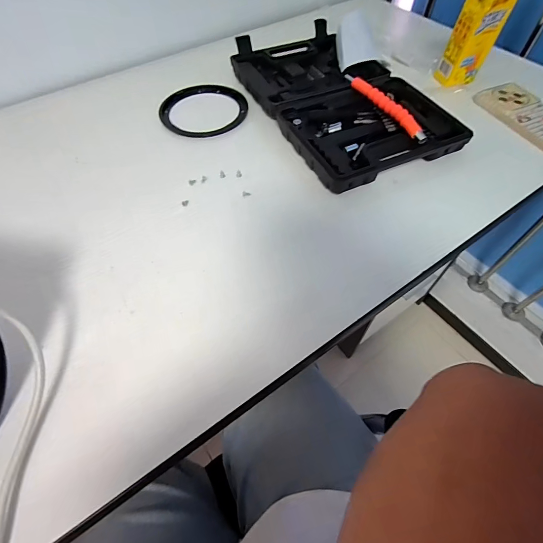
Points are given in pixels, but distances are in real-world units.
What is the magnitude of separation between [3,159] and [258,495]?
0.567 m

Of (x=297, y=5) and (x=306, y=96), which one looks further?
(x=297, y=5)

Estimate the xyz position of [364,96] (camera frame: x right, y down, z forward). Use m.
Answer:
(0.134, -0.253, 0.471)

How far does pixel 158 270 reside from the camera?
13.61 inches

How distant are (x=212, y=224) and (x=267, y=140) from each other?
0.547ft

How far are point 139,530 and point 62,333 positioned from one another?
25.2 centimetres

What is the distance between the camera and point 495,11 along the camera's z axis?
468 mm

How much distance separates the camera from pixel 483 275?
1083 mm

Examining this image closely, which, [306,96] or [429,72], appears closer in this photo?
[306,96]

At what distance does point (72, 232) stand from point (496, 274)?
119.0 cm

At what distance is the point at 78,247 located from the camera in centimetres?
37.0

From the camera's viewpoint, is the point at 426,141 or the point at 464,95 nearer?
the point at 426,141

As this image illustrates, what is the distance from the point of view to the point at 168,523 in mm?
391

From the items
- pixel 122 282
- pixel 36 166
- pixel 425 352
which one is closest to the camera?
pixel 122 282

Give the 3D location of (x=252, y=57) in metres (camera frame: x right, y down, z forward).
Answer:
(-0.031, -0.354, 0.540)

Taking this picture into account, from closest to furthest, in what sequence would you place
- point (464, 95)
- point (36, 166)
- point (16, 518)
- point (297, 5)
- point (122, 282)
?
point (16, 518) → point (122, 282) → point (36, 166) → point (464, 95) → point (297, 5)

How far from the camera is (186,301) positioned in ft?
1.123

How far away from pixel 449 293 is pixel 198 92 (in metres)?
1.015

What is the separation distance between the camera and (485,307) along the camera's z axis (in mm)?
1063

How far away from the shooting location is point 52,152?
46.1 cm

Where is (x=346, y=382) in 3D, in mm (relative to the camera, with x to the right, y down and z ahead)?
(232, 345, 1013)

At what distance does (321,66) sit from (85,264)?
1.627ft

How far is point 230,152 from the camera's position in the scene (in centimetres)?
45.1
